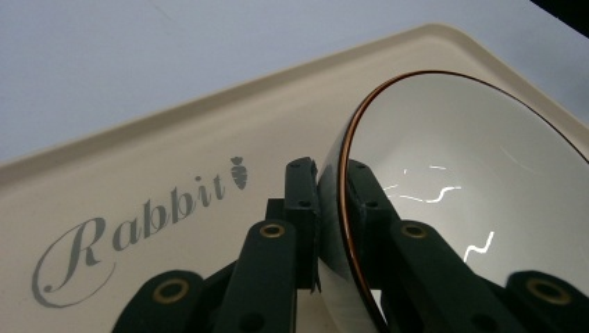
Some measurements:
Find the depth of the surface at (65, 106). Roughly is fine.
Answer:
16 cm
Estimate the depth separation of the surface at (114, 171) relative to the surface at (14, 254). Roughly is fine.
Answer:
3 cm
Using depth, how far is the surface at (114, 171) from the surface at (228, 147)? Roughly is fine.
Answer:
6 cm
Let me know whether the surface at (228, 147) is farther from the camera than 7.1 cm. (Y/N)
Answer:
Y
Kindly provide the distance between the surface at (149, 146) and the surface at (409, 211). Roughly is fine.
Answer:
14 cm
Determine whether the surface at (409, 211) is located at a distance greater than 7 cm from the camera. (Y/N)
Answer:
Y
I need to know if the surface at (416, 207) is closer than 30 cm to the camera. (Y/N)
Answer:
Y
Camera distance of the surface at (149, 146)? Roughly is fine.
Answer:
16 cm
